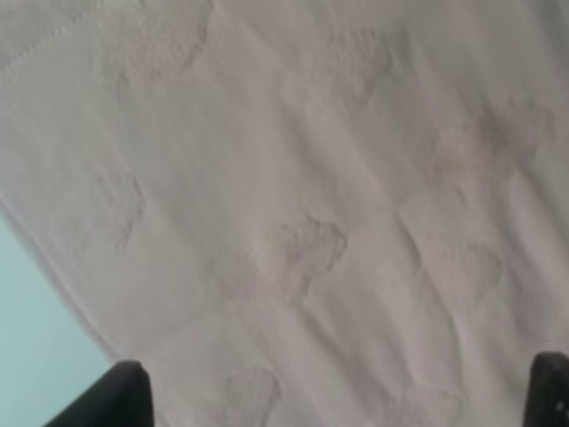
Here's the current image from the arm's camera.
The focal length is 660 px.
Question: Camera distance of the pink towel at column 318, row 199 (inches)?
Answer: 8 inches.

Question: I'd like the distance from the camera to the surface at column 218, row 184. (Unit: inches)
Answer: 8 inches.

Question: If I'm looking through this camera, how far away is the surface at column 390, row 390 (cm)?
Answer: 23 centimetres.

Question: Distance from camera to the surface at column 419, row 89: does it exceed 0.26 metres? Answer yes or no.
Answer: No.

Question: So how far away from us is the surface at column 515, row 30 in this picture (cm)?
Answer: 20 centimetres.

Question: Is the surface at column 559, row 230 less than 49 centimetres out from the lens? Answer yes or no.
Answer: Yes.

